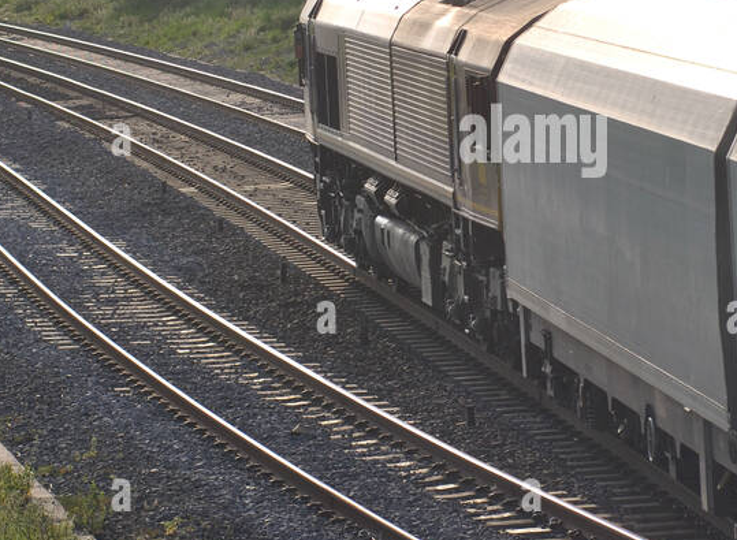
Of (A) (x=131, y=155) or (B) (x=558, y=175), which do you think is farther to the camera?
(A) (x=131, y=155)

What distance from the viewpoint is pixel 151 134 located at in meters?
28.2

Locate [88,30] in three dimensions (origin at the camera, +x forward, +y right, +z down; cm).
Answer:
(4392, -772, -665)

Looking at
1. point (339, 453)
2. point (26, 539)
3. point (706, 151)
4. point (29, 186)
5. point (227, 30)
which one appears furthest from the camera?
point (227, 30)

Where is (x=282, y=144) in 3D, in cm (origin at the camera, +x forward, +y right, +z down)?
(2680, -146, -216)

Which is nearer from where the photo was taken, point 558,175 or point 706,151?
point 706,151

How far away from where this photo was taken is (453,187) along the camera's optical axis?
1509 cm

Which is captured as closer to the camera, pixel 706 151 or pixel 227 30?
pixel 706 151

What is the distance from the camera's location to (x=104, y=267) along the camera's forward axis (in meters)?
20.4

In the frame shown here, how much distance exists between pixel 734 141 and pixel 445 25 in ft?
20.7

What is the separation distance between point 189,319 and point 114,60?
19907mm

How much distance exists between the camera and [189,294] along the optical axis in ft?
62.3

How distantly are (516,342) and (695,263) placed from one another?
514 cm

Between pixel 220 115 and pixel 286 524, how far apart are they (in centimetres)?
1798

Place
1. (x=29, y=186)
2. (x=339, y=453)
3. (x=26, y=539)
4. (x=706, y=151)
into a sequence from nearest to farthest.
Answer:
1. (x=706, y=151)
2. (x=26, y=539)
3. (x=339, y=453)
4. (x=29, y=186)

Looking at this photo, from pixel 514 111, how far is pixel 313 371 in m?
4.07

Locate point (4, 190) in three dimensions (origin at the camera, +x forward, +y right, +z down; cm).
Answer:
(2478, -559, -124)

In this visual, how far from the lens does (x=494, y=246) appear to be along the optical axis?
1455 cm

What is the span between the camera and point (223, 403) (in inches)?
598

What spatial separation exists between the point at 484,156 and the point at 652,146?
147 inches

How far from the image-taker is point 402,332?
17.1m

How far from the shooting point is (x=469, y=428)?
14.0 metres

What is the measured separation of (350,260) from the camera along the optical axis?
786 inches
